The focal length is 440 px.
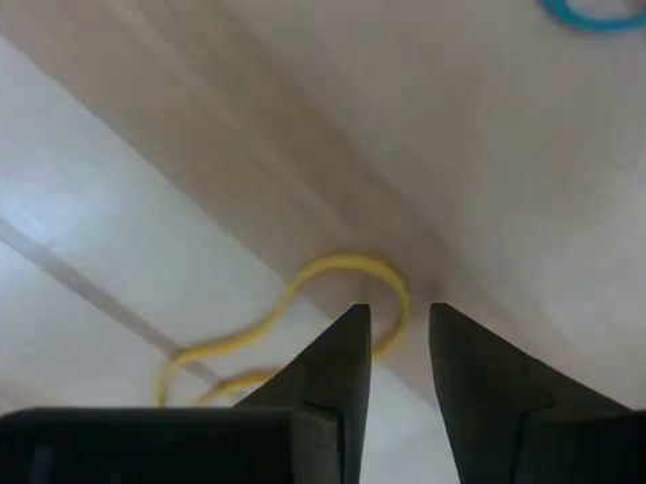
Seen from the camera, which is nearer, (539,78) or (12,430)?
(12,430)

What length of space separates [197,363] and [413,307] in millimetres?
65

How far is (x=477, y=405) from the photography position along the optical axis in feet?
0.240

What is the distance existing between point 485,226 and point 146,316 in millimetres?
91

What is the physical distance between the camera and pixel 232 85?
0.286 feet

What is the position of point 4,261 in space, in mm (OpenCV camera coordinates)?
(-79, 5, 116)

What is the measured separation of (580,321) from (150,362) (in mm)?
120

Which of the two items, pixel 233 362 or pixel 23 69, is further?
pixel 233 362

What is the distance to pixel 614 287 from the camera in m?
0.102

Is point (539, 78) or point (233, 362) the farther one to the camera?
point (233, 362)

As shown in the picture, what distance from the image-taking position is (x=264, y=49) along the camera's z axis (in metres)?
0.083

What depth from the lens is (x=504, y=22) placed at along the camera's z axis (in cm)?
7.6

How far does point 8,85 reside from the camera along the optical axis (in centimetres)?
9.2

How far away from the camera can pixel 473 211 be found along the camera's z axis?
0.096m

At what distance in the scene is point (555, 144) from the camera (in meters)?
0.086

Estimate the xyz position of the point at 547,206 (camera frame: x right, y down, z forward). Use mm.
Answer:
(50, -8, 93)

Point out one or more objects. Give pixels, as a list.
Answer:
- yellow band [330, 291]
